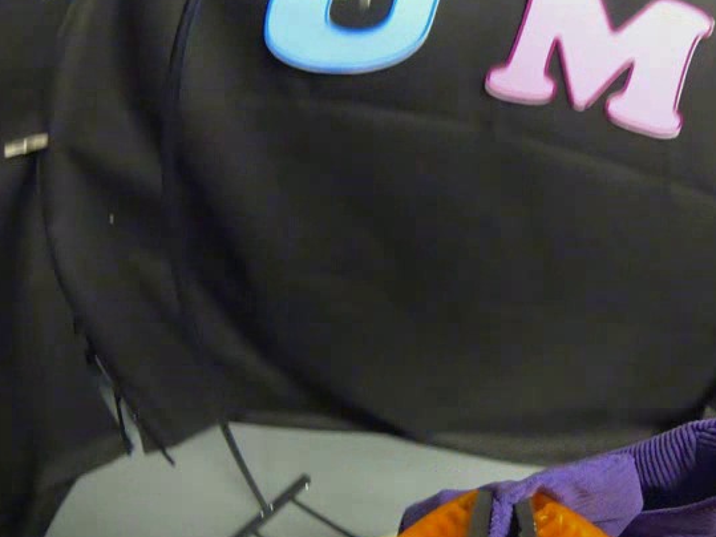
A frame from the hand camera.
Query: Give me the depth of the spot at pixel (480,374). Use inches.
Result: 33.4
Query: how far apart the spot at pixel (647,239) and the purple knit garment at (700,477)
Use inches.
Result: 27.0
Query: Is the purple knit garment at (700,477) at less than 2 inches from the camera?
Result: nope
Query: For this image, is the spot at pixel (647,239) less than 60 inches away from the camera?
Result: yep
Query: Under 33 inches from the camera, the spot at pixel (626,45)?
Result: yep
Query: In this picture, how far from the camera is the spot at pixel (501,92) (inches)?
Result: 22.7
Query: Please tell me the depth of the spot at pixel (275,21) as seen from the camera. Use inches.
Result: 23.1
